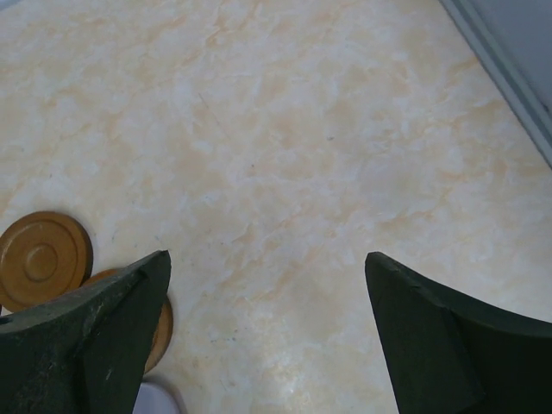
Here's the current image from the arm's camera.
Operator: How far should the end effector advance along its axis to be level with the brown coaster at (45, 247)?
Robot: 11.7 centimeters
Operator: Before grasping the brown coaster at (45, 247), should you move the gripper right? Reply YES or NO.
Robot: NO
